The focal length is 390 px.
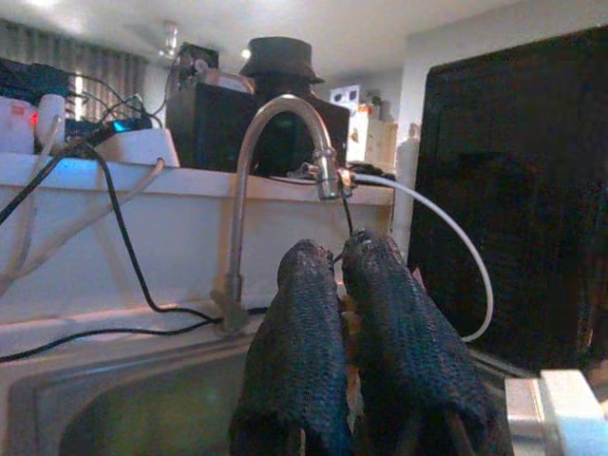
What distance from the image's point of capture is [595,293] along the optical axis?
48.8 cm

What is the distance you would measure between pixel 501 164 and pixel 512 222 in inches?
3.30

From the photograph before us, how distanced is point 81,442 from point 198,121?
0.45 metres

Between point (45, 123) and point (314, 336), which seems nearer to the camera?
point (314, 336)

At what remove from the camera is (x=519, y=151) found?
524mm

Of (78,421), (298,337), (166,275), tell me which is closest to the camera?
(298,337)

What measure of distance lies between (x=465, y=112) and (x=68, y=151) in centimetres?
53.9

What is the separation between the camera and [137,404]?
43.1cm

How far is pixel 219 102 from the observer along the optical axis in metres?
0.62

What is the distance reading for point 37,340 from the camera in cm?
44.8

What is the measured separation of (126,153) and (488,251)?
1.674ft

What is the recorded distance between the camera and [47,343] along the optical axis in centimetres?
45.5

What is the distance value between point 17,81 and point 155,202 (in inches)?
8.00

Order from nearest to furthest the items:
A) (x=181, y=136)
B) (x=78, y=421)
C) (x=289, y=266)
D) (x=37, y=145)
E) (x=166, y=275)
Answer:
(x=289, y=266)
(x=78, y=421)
(x=37, y=145)
(x=166, y=275)
(x=181, y=136)

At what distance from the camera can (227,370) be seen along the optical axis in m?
0.51

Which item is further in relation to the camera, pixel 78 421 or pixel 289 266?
pixel 78 421

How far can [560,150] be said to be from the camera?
0.49 meters

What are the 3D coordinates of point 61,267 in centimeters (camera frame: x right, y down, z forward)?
(-29.6, 4.6, 45.1)

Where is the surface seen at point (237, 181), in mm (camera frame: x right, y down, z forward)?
(-101, -65, 531)

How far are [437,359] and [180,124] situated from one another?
26.18 inches

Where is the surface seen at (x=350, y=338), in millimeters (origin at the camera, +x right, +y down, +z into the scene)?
(8, 22, 76)

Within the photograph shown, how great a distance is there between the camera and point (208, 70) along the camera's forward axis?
618 millimetres

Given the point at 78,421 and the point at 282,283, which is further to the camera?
the point at 78,421
